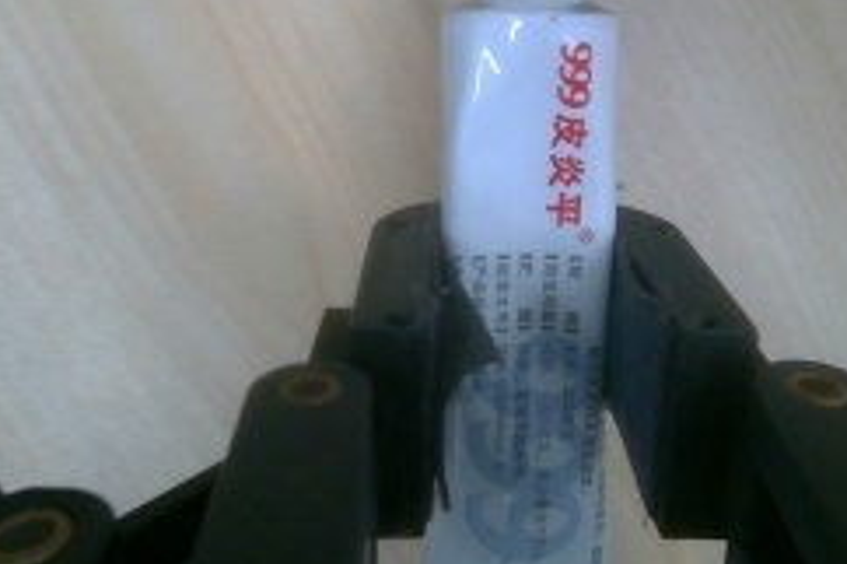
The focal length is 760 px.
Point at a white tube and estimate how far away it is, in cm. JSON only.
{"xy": [530, 145], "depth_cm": 9.0}
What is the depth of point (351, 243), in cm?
13.8
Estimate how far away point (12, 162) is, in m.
0.131
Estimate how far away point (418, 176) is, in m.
0.137
